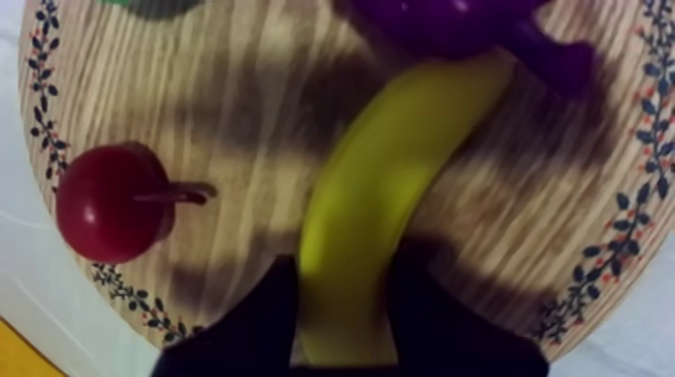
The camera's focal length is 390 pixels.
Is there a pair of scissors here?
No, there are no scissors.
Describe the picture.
A dark gripper is around a yellow banana on a round wooden surface with a leafy border, with a red cherry-like object to the left and a shiny purple object at the top.
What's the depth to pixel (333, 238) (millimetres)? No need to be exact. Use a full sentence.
Measured from the camera, pixel (333, 238) is 130 mm away.
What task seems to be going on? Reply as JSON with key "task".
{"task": "grasping a banana"}
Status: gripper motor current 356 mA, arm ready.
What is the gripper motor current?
356 mA
